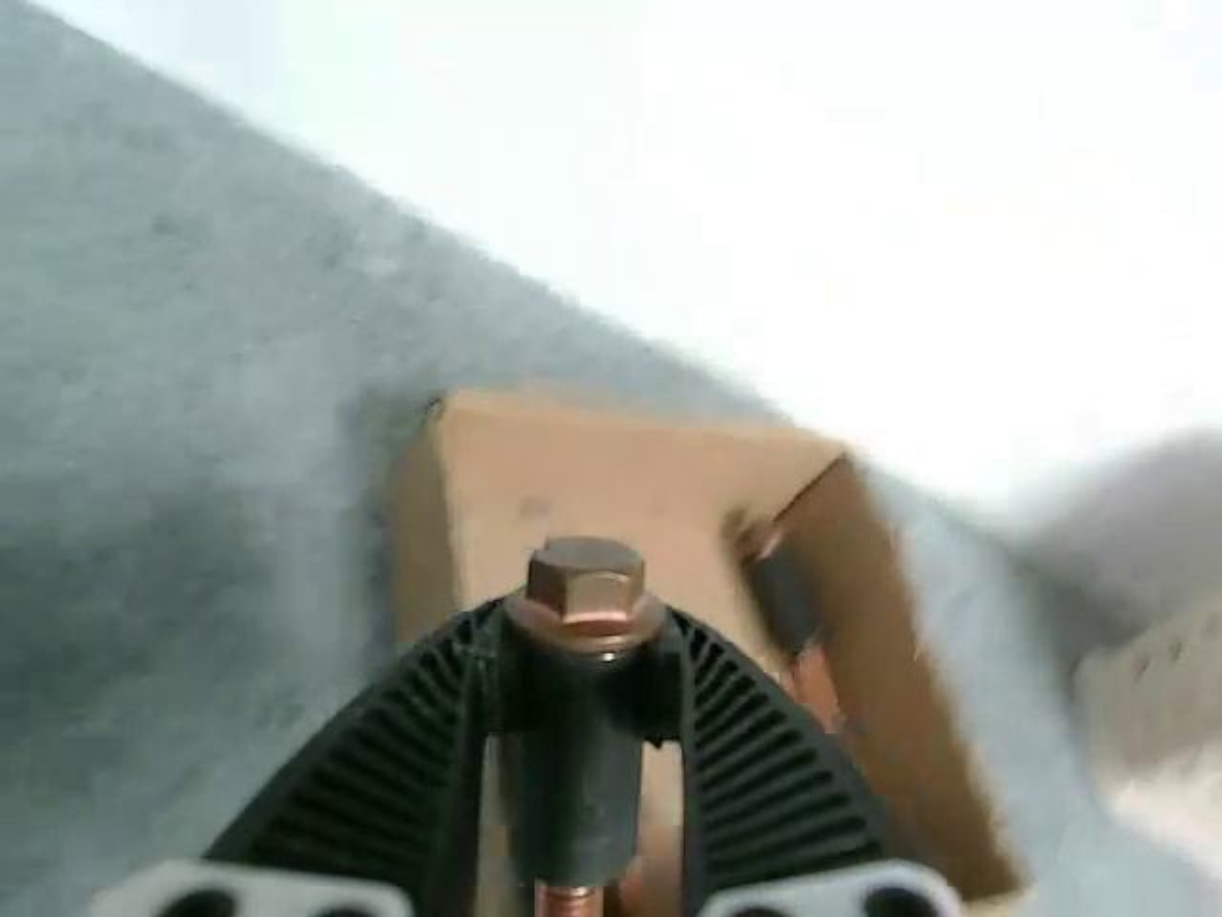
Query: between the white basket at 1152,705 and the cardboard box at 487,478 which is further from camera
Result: The white basket
